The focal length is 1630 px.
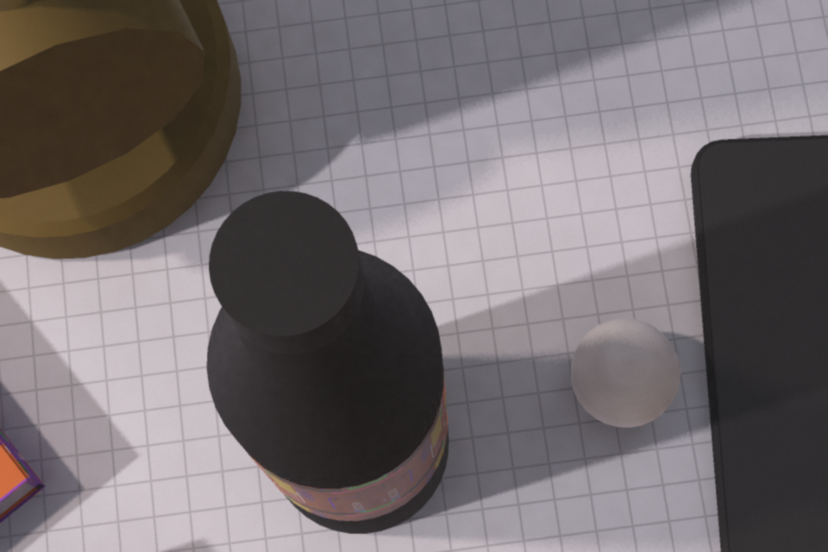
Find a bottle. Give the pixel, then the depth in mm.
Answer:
[326, 365], 353 mm

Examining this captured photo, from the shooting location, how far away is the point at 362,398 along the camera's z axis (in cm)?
38.2

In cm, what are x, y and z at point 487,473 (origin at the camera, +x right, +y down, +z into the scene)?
(2.5, 6.6, 54.4)

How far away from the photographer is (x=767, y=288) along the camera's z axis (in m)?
0.55

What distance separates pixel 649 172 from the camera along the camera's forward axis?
0.57 meters

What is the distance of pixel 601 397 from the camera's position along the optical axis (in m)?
0.52

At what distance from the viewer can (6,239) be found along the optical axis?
1.796ft

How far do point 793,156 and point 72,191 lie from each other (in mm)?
244

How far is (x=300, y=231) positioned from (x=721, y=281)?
257mm

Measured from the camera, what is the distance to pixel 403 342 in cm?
38.9

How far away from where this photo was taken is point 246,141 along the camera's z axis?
22.70 inches

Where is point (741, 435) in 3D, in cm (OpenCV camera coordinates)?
(10.7, 5.3, 53.6)

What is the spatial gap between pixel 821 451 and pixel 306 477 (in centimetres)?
20.3

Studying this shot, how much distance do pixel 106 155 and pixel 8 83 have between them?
75mm

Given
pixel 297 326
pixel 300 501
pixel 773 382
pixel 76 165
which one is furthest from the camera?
pixel 773 382

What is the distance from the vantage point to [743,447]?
535mm

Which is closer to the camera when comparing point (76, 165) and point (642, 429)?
point (76, 165)

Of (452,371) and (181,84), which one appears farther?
(452,371)
